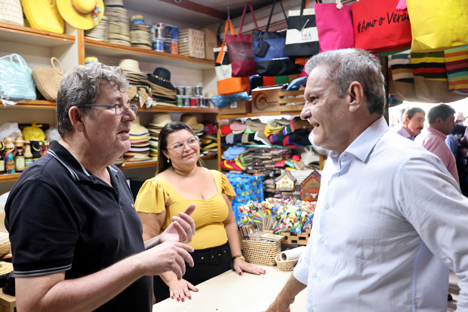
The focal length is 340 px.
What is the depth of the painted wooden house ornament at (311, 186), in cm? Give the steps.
Endpoints: (315, 170), (308, 201)
Physical size ≈ 29.0 cm
Size in pixels = √((315 - 308)² + (201 - 170)²) = 32 px
Depth = focal length × physical size / size in pixels = 340 × 29.0 / 32 = 308.1 cm
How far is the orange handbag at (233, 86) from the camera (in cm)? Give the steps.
Endpoints: (217, 88), (249, 84)
Physical size ≈ 33.6 cm
Size in pixels = √((249 - 217)² + (88 - 84)²) = 32 px
Depth = focal length × physical size / size in pixels = 340 × 33.6 / 32 = 357.0 cm
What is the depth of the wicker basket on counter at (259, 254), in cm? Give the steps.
Endpoints: (243, 249), (280, 251)
Physical size ≈ 24.1 cm
Size in pixels = √((280 - 243)² + (251 - 249)²) = 37 px
Depth = focal length × physical size / size in pixels = 340 × 24.1 / 37 = 221.5 cm
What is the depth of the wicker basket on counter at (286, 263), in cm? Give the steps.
Endpoints: (274, 258), (294, 266)
Physical size ≈ 12.5 cm
Size in pixels = √((294 - 274)² + (266 - 258)²) = 22 px
Depth = focal length × physical size / size in pixels = 340 × 12.5 / 22 = 193.2 cm
